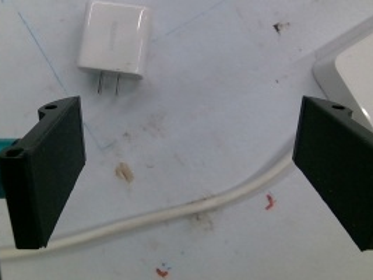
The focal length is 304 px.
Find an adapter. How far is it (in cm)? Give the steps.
Pixel: (115, 40)
Edge pixels: (82, 43), (144, 53)
Apparent size = √((144 - 82)² + (53 - 43)²) = 63 px
Physical size ≈ 4.3 cm
Depth = focal length × physical size / apparent size = 304 × 4.3 / 63 = 20.7 cm
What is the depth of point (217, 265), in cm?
22.5
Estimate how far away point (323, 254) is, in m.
0.23
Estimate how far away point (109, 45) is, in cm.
21.0
